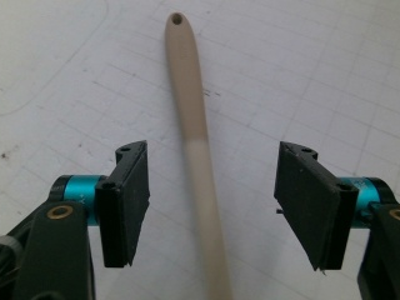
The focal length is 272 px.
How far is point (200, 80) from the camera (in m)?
0.201
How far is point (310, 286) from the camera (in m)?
0.144
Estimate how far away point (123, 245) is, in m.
0.073
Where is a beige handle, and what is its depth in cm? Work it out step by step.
Position in the image: (196, 143)
Opposite edges: (185, 158), (210, 155)
Apparent size = √((210 − 185)² + (158 − 155)²) = 25 px
Real size ≈ 1.6 cm
Depth = focal length × real size / apparent size = 272 × 1.6 / 25 = 17.4 cm
